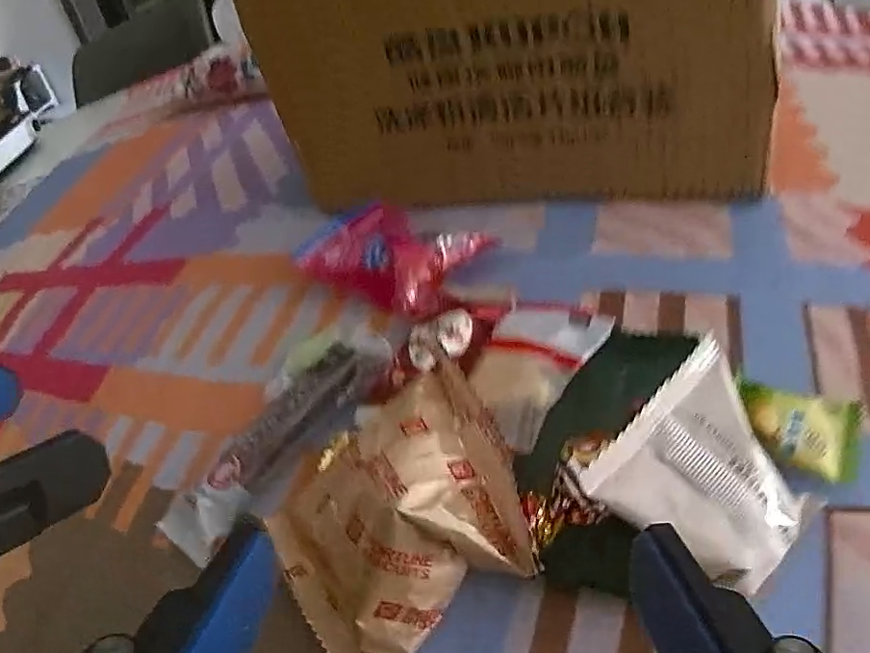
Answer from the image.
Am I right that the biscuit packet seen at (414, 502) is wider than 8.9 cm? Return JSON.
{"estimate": false}
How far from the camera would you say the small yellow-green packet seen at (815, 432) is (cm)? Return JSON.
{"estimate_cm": 15.2}
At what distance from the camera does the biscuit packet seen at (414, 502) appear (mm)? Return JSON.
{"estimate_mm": 135}
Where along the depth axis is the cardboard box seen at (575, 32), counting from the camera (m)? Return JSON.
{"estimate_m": 0.202}
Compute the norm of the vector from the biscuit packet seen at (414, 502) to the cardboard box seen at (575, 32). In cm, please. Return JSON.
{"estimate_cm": 18.4}
